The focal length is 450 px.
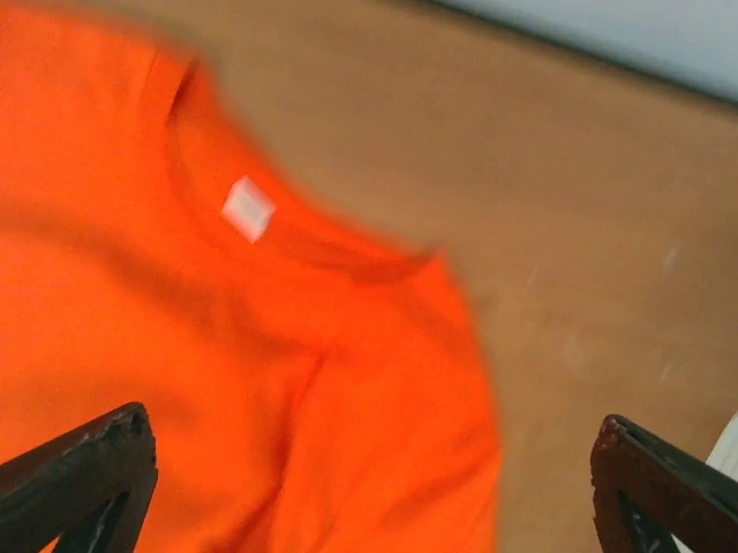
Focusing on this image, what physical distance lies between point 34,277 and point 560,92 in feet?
1.18

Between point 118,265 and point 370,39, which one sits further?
point 370,39

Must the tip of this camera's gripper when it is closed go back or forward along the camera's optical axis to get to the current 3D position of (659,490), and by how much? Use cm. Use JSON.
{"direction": "back", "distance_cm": 2.2}

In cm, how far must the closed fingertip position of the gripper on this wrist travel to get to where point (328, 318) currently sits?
17.2

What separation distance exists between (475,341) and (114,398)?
20.8cm

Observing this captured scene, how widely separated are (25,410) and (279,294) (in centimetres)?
14.1

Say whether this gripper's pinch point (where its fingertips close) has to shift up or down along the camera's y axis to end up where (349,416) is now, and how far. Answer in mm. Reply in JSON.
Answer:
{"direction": "down", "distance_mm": 49}

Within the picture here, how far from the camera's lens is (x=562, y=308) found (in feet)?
0.98

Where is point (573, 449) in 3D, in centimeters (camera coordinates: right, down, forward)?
(13.0, 11.1, 28.3)

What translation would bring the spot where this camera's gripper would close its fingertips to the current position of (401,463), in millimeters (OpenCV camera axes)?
(18, 77, 164)

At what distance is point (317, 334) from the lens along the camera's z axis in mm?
263

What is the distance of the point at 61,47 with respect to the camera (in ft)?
0.86

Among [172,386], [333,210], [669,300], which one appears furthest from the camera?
[669,300]

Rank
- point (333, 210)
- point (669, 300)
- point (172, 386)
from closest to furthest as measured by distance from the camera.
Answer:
point (172, 386)
point (333, 210)
point (669, 300)

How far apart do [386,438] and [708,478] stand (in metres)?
0.21

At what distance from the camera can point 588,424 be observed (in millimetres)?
288

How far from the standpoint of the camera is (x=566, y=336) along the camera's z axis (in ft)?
0.97

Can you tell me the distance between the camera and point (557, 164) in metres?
0.32

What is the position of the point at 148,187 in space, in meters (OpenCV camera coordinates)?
(-0.127, -0.050, 0.259)

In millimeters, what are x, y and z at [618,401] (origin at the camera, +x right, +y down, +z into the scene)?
(165, 84, 294)

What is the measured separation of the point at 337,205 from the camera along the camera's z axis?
28.0cm

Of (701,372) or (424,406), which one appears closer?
(424,406)

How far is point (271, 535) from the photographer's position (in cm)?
24.1

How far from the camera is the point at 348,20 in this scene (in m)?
0.31

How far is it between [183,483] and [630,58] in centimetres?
43.5

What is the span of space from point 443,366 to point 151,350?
0.549 feet

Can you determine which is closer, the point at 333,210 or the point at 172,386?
the point at 172,386
